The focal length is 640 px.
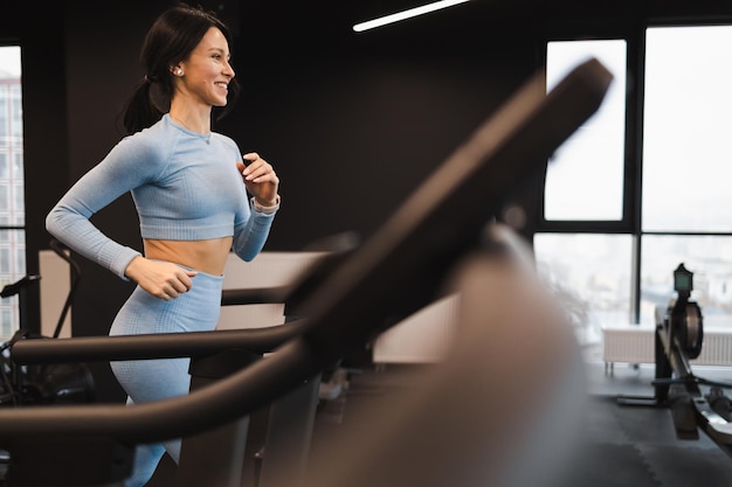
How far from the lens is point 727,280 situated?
5.38m

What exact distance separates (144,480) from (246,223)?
593mm

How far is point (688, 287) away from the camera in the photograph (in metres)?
4.07

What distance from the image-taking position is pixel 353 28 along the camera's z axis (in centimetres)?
492

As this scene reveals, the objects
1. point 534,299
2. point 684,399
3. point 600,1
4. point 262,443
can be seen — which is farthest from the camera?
point 600,1

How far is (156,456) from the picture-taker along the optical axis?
1.31 meters

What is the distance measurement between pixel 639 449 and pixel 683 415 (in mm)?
334

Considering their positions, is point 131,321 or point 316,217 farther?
point 316,217

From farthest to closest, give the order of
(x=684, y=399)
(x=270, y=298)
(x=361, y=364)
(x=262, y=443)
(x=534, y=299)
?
(x=684, y=399)
(x=262, y=443)
(x=270, y=298)
(x=361, y=364)
(x=534, y=299)

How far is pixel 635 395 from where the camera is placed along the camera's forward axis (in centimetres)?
475

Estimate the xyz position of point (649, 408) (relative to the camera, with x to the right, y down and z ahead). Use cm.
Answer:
(200, 116, 452)

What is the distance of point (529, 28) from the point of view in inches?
206

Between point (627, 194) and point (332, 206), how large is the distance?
247 cm

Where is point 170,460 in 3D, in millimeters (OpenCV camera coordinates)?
(-1082, 1201, 3537)

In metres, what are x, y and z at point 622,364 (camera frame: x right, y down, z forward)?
(2.28, 1.08, 5.70)

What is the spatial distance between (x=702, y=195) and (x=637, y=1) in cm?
168

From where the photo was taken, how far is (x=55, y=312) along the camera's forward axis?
13.9 feet

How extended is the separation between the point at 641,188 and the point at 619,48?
119cm

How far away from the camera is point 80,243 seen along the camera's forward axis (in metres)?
1.25

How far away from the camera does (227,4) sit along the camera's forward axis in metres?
3.92

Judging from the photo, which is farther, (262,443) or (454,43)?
(454,43)

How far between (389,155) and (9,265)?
344 cm

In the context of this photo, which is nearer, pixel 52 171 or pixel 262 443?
pixel 262 443
